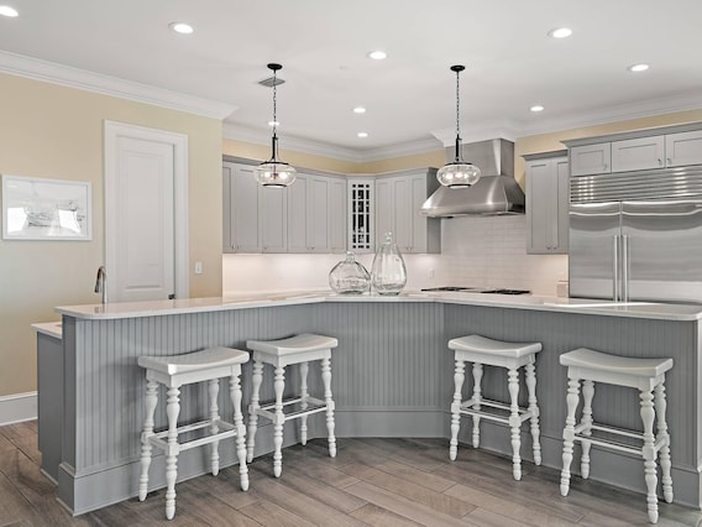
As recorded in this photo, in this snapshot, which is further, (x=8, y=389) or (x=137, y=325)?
(x=8, y=389)

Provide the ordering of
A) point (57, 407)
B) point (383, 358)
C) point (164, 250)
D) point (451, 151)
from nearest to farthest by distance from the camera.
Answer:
point (57, 407), point (383, 358), point (164, 250), point (451, 151)

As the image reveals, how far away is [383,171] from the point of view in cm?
771

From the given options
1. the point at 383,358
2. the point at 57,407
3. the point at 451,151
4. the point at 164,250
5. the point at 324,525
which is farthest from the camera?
the point at 451,151

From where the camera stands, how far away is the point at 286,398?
3.71 meters

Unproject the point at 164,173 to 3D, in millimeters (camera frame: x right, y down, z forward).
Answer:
(-1720, -830, 5034)

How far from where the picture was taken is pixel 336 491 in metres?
2.97

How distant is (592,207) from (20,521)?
4.85 metres

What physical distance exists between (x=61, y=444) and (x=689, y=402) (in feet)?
11.1

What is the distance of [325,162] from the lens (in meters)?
7.47

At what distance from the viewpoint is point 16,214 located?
165 inches

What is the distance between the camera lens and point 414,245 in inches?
275

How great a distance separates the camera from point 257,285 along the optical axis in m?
6.77

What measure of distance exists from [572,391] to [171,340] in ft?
7.51

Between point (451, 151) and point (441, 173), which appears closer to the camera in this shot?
point (441, 173)

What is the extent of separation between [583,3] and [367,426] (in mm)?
3076

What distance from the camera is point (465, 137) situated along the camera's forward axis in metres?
6.32

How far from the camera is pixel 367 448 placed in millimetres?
3635

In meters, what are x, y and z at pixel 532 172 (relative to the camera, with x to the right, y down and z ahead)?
(1.96, -0.98, 5.76)

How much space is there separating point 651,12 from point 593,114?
2.37 m

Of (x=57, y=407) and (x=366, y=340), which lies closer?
(x=57, y=407)

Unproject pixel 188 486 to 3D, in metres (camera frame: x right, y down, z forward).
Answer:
(-0.92, 1.26, 3.07)

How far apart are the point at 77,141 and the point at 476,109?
375 cm
